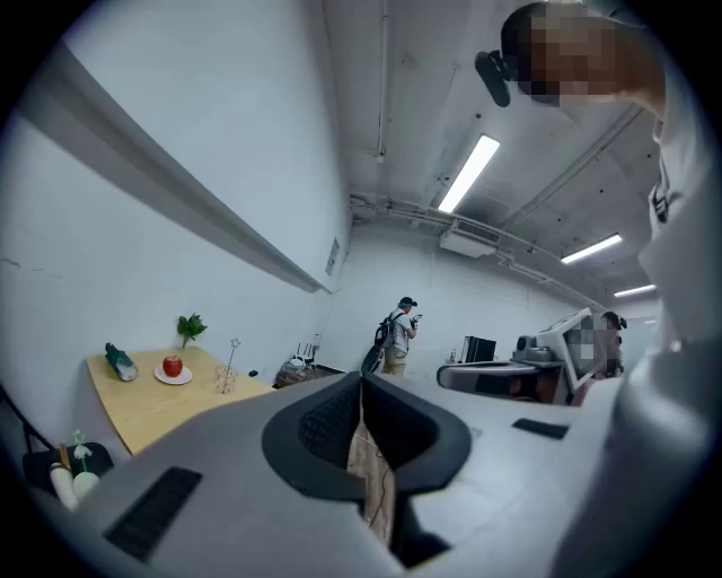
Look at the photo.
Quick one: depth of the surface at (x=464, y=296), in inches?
128.7 inches

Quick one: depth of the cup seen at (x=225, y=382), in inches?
21.0 inches

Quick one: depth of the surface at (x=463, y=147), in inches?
59.7 inches

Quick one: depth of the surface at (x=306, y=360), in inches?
85.5 inches

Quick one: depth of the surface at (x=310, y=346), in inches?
98.9 inches

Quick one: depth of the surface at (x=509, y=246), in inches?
109.6 inches

